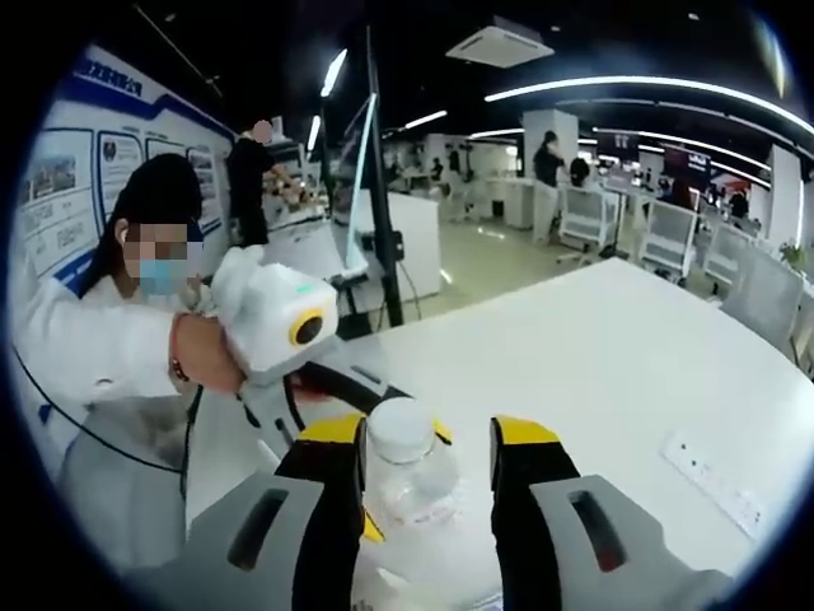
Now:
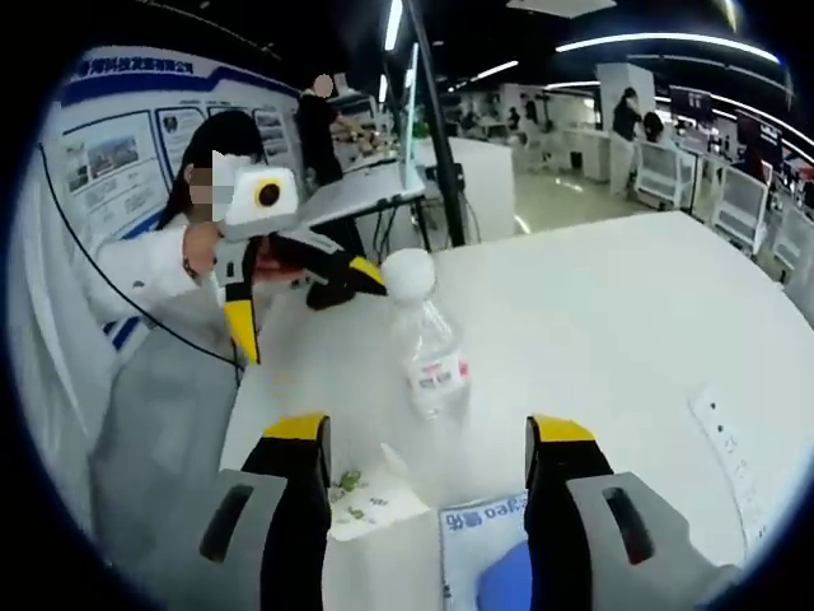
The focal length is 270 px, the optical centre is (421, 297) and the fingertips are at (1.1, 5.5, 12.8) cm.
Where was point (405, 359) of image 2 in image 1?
[396, 506]
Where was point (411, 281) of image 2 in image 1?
[406, 447]
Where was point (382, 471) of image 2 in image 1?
[385, 596]
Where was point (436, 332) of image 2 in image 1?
[432, 486]
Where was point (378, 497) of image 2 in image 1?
out of view
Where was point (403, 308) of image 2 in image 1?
[399, 467]
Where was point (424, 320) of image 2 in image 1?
[417, 475]
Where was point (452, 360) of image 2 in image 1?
[447, 500]
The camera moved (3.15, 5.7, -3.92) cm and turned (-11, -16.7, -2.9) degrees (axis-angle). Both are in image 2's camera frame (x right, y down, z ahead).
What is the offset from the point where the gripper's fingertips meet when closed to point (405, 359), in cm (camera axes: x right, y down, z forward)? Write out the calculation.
In image 1: (396, 506)
Lens distortion: too large to triangulate
Depth ≈ 18.8 cm
Right of the camera = (x − centre x) × depth / focal length = (405 − 421) × 18.8 / 270 = -1.1 cm
Down from the camera = (y − centre y) × depth / focal length = (359 − 297) × 18.8 / 270 = 4.3 cm
Offset = (right, down, depth) − fingertips = (-1.1, 4.3, 18.8) − (1.1, 5.5, 12.8) = (-2.2, -1.2, 6.0) cm
Is that point where the fingertips would close? no
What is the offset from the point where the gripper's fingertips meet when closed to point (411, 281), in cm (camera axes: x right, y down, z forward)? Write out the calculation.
In image 1: (406, 447)
Lens distortion: too large to triangulate
Depth ≈ 15.7 cm
Right of the camera = (x − centre x) × depth / focal length = (411 − 421) × 15.7 / 270 = -0.6 cm
Down from the camera = (y − centre y) × depth / focal length = (281 − 297) × 15.7 / 270 = -0.9 cm
Offset = (right, down, depth) − fingertips = (-0.6, -0.9, 15.7) − (1.1, 5.5, 12.8) = (-1.7, -6.4, 2.9) cm
Is that point where the fingertips would close? no
